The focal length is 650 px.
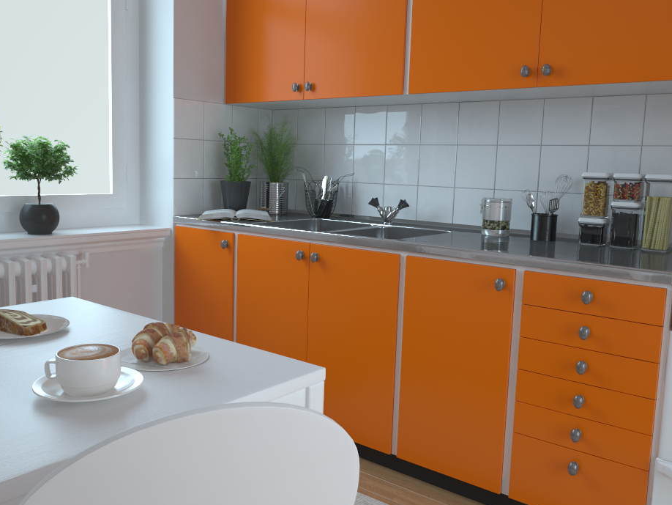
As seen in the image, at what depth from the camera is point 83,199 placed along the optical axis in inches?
116

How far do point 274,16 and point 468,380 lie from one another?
1.86 meters

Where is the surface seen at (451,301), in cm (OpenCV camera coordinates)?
(39, 16, 220)

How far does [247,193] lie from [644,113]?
68.3 inches

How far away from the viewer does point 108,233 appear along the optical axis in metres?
2.82

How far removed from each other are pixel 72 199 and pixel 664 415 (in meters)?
2.46

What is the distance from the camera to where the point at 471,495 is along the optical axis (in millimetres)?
2252

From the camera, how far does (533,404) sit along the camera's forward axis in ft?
6.74

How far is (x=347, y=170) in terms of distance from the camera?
324 cm

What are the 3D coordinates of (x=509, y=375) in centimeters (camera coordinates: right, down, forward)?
(56, 39, 211)

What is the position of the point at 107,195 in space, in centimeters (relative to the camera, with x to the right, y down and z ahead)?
(-108, -27, 304)

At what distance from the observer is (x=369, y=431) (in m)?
2.46

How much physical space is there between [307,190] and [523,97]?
1104 millimetres

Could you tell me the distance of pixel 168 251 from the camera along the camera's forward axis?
122 inches

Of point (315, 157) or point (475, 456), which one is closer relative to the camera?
point (475, 456)

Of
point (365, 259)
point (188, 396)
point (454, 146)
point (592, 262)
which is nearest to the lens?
point (188, 396)

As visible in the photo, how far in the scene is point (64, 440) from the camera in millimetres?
811

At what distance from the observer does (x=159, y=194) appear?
3.11 metres

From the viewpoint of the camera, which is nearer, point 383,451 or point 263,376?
point 263,376

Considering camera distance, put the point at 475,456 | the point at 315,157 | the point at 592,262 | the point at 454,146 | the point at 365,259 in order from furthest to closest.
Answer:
the point at 315,157
the point at 454,146
the point at 365,259
the point at 475,456
the point at 592,262

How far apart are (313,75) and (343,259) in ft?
3.02

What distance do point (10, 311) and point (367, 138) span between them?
6.95 feet

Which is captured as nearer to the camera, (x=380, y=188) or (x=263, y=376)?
(x=263, y=376)
